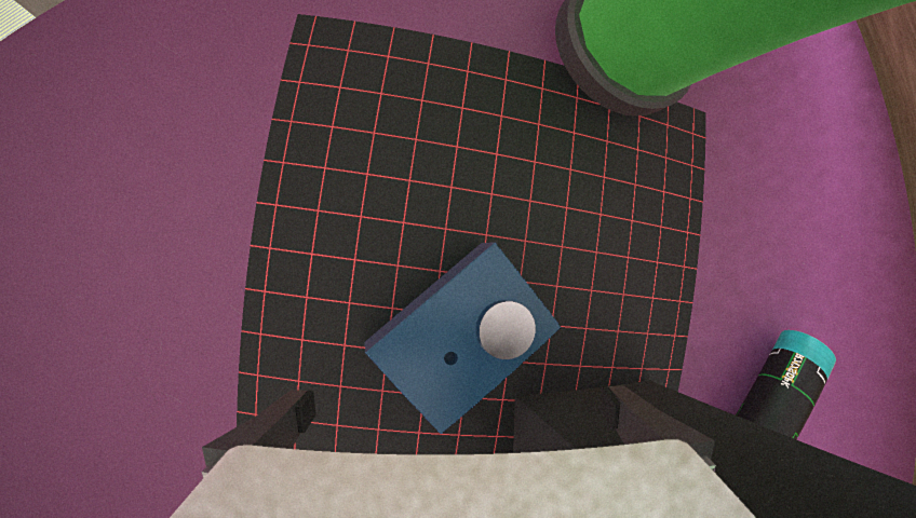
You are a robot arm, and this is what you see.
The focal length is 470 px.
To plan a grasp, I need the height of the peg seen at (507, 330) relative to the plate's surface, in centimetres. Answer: 0.7
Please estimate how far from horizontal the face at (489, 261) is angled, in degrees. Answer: 0
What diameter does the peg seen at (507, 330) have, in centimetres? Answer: 2.6
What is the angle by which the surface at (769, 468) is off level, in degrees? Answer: 90
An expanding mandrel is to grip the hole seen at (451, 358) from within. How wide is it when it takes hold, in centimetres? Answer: 0.6
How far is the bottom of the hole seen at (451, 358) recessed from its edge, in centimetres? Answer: 0.7
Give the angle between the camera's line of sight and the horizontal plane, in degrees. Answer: 78
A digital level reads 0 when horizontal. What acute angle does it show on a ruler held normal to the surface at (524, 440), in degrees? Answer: 0
